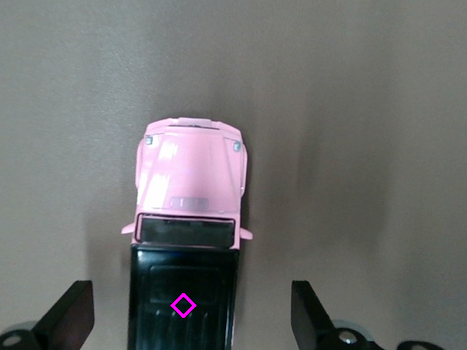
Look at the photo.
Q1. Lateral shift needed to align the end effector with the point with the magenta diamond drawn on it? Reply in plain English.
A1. The side-to-side move that centers the gripper on the point with the magenta diamond drawn on it is 2 millimetres left.

